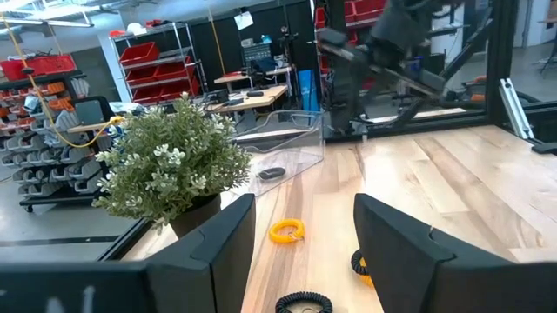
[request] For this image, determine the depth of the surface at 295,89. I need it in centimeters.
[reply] 426.8 cm.
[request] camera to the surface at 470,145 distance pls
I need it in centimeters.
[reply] About 61.0 cm.
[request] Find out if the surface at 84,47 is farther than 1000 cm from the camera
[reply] No
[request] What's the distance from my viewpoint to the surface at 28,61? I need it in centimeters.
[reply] Its depth is about 231.4 cm.
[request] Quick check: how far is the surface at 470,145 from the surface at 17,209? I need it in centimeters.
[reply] My estimate is 429.8 cm.
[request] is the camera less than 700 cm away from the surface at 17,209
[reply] Yes
